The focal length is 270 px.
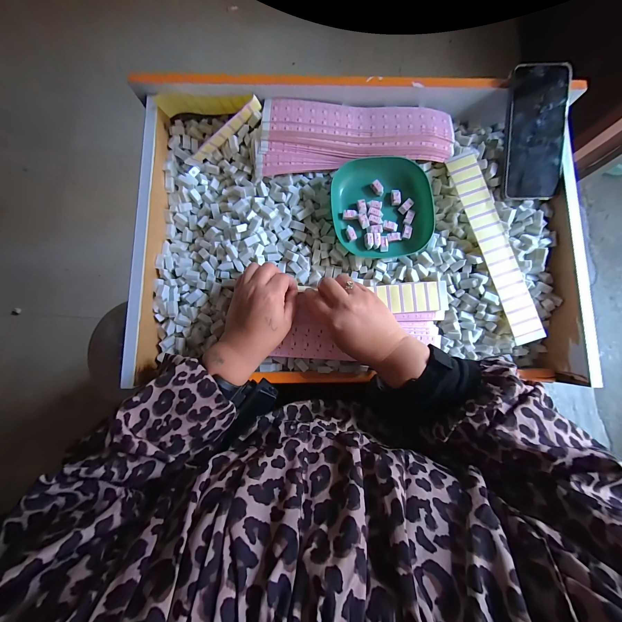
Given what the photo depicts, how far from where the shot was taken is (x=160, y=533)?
183 millimetres

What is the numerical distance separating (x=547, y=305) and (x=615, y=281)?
40.99 inches

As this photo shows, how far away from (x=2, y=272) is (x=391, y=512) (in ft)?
6.159

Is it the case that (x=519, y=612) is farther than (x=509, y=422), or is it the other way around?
(x=509, y=422)

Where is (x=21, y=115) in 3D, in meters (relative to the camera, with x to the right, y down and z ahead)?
(-1.255, -0.850, 1.154)

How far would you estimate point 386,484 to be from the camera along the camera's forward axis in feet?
0.651

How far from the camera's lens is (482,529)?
0.563 feet

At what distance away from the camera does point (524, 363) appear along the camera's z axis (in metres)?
0.395

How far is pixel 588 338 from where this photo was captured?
0.334 meters

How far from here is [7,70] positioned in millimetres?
1090

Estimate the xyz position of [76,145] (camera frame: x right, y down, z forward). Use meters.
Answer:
(-1.150, -0.809, 1.301)

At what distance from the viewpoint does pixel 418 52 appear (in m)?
1.056

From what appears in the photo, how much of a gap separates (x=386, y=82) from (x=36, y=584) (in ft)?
1.899

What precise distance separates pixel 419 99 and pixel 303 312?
34.1cm

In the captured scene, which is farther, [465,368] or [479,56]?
[479,56]

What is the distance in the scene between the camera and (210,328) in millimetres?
360

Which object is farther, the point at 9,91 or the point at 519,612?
the point at 9,91

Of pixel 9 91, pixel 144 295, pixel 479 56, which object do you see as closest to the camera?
pixel 144 295

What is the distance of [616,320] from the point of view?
97.0 cm

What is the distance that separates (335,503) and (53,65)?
1954 mm

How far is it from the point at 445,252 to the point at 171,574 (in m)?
0.415

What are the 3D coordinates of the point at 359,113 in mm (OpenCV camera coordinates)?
(69, -280, 376)

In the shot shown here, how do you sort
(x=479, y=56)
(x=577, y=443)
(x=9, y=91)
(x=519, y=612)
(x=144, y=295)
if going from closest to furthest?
(x=519, y=612)
(x=577, y=443)
(x=144, y=295)
(x=479, y=56)
(x=9, y=91)
